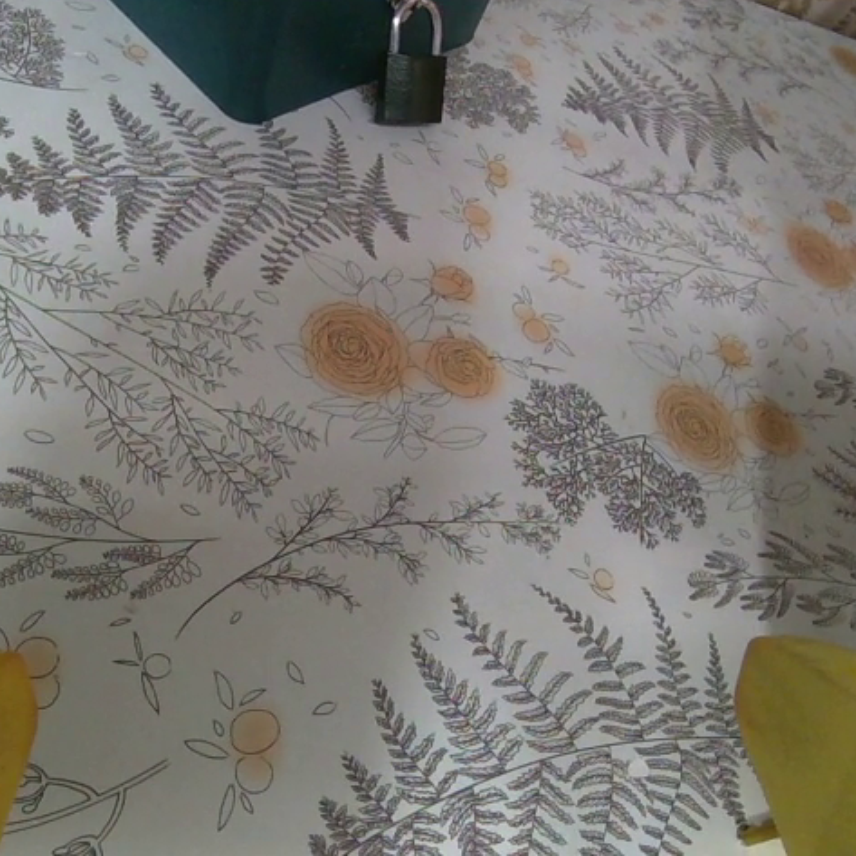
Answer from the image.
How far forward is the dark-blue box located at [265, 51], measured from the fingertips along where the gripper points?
22.8 centimetres forward.

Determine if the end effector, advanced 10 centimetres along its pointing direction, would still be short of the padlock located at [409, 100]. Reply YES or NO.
YES

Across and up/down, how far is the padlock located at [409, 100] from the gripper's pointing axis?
The in-plane displacement from the gripper axis to the padlock located at [409, 100] amounts to 1.5 centimetres right and 6.5 centimetres up.

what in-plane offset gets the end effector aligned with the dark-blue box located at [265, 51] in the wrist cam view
The move is 4.2 centimetres left and 8.2 centimetres up.

